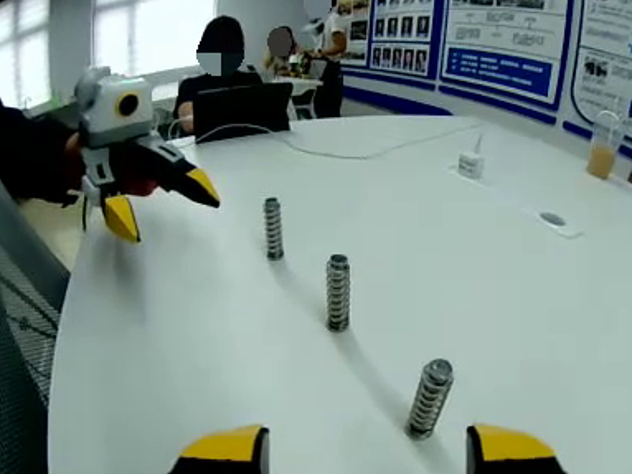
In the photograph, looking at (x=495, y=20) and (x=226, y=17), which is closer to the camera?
(x=226, y=17)

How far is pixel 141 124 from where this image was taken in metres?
0.30

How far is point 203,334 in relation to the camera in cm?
24.0

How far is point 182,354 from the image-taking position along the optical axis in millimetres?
223

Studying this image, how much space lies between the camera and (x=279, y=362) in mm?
218

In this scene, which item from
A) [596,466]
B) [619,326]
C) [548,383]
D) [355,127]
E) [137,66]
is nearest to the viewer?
[596,466]

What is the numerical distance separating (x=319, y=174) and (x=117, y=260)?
1.044 ft

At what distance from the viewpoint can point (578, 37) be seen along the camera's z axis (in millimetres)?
1428

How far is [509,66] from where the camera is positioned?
6.612 ft

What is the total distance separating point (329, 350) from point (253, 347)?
0.05 metres

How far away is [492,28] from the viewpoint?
2.03 meters

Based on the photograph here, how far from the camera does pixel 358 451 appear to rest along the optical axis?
15.9 centimetres

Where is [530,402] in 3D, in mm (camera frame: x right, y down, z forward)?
(135, 105, 173)

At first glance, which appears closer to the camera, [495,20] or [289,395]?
[289,395]

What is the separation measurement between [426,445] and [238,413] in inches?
4.31

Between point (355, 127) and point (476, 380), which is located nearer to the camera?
point (476, 380)

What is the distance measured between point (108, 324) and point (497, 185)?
1.840 ft

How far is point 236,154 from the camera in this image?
64.4cm

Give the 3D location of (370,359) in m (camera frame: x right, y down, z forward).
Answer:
(0.035, 0.081, 0.218)

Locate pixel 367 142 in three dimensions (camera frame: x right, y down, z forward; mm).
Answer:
(102, -198, 704)

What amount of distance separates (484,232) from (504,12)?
2.50 metres

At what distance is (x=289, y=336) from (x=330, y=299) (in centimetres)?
4.0

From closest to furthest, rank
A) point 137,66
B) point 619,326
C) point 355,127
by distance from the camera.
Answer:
point 619,326, point 355,127, point 137,66
